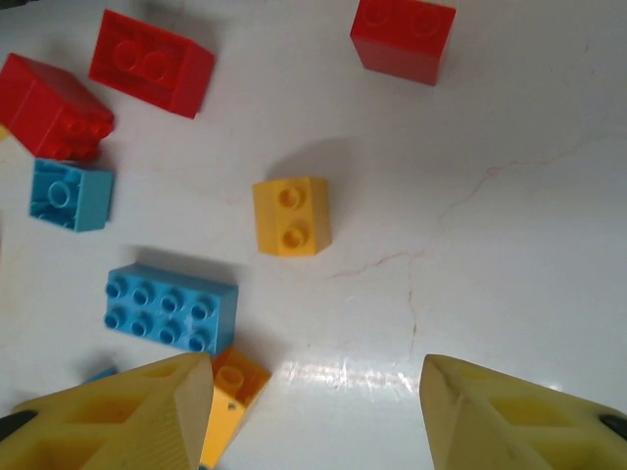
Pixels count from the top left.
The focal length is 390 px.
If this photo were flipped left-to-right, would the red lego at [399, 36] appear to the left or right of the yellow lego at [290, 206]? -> left
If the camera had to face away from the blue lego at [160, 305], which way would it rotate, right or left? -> right
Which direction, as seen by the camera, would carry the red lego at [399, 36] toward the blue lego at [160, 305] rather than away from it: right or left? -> left
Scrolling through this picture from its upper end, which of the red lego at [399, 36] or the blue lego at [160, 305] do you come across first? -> the red lego
